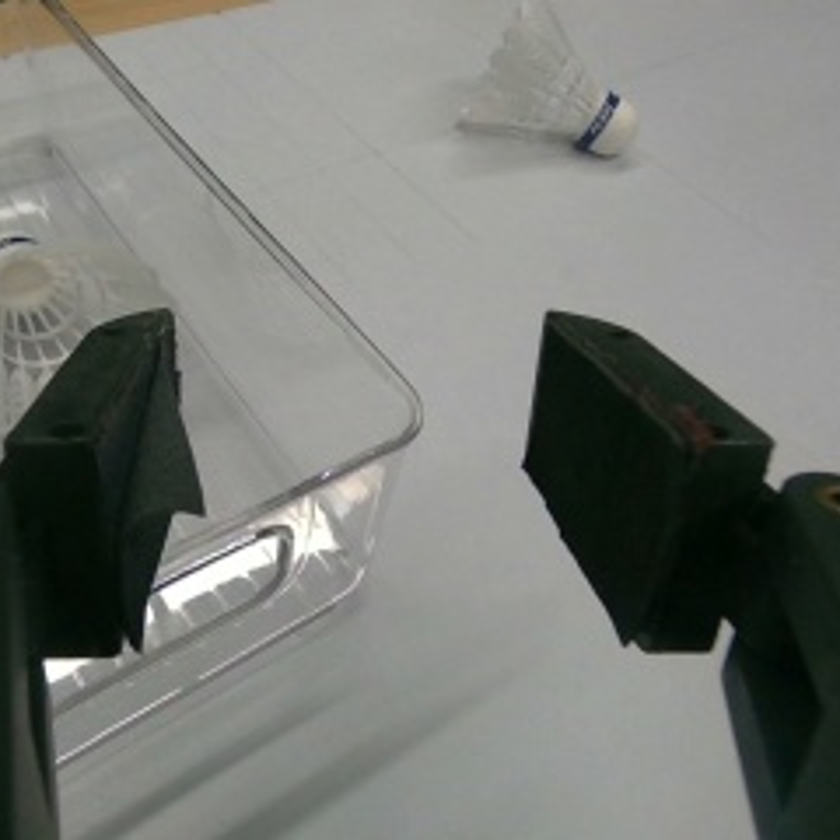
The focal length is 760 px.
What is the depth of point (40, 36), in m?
0.287
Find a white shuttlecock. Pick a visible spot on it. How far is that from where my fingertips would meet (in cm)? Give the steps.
Where the fingertips would meet: pixel (353, 387), depth: about 10.8 cm
White shuttlecock: pixel (537, 99), depth: about 34.4 cm
Ahead = object depth - fingertip depth = 34.4 - 10.8 = 23.6 cm
Right of the fingertips: about 9.4 cm
Down from the fingertips: about -14.1 cm
Straight-line distance = sqrt(ahead^2 + right^2 + down^2) = sqrt(23.6^2 + 9.4^2 + (-14.1)^2) = 29.1 cm
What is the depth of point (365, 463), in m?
0.148
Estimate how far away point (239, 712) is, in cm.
19.2
